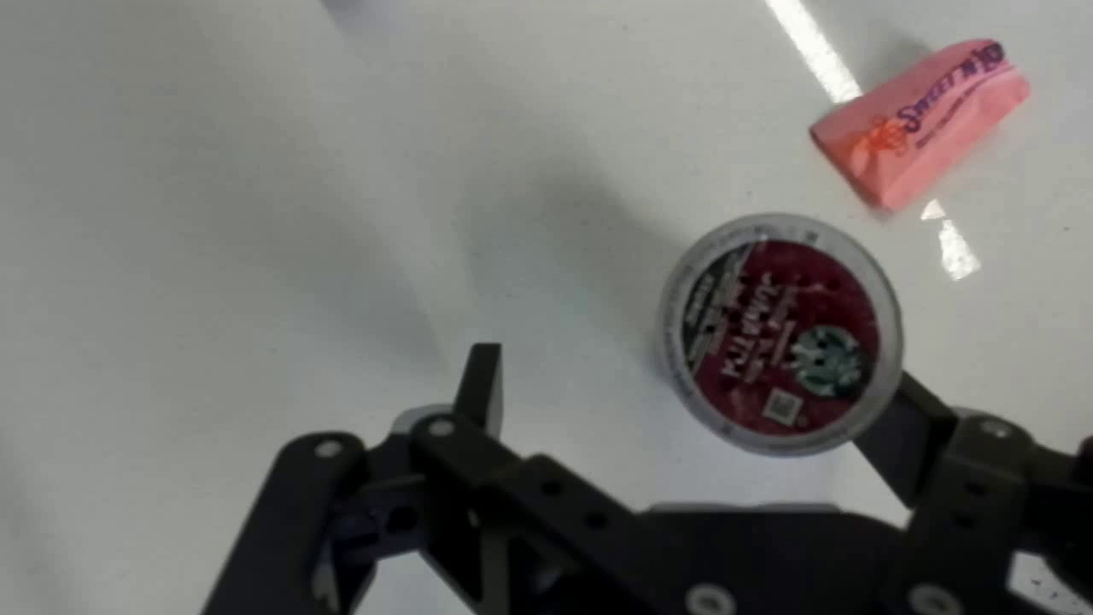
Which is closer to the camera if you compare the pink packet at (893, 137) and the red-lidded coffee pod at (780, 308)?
The red-lidded coffee pod.
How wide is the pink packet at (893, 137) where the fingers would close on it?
28 mm.
